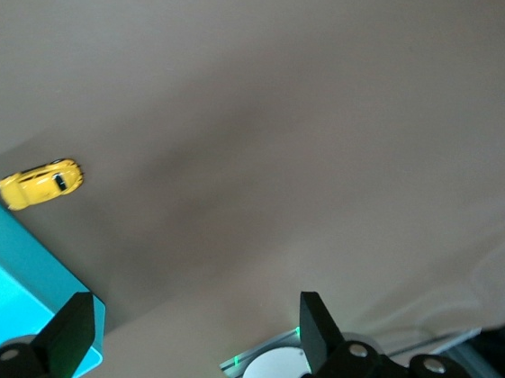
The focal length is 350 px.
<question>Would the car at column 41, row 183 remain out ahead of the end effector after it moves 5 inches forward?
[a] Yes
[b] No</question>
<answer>a</answer>
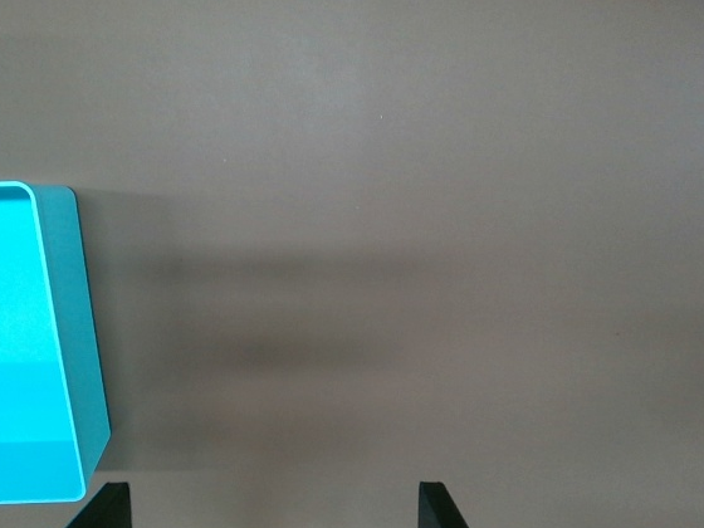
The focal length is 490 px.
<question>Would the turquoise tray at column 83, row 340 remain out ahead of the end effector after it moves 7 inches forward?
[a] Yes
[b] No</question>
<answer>a</answer>
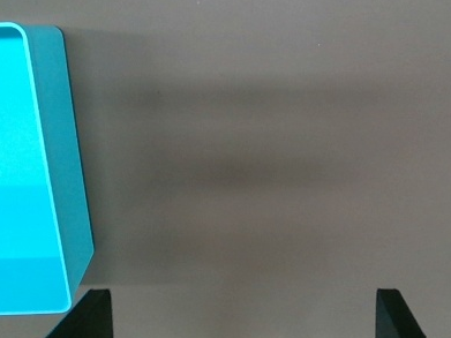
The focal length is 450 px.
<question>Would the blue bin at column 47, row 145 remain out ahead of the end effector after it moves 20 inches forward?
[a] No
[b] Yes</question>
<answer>a</answer>
